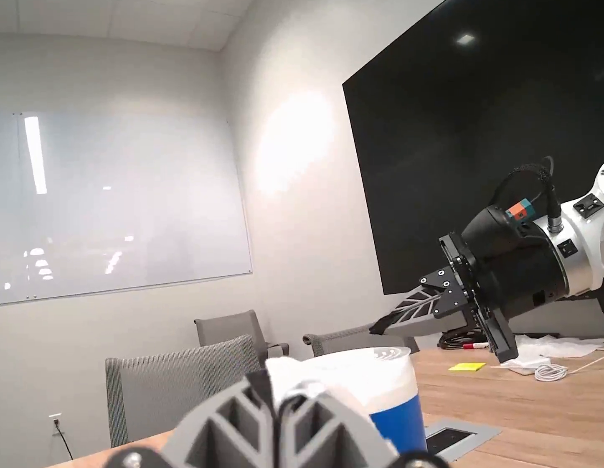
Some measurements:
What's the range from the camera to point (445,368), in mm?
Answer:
Roughly 1093 mm.
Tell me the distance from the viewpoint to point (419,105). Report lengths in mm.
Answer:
Around 1502 mm.
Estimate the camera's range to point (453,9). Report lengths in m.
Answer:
About 1.33 m from the camera.
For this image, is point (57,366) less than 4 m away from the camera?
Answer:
yes
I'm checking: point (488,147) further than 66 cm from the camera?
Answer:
yes
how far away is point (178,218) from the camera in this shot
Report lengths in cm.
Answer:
Somewhere near 286 cm.
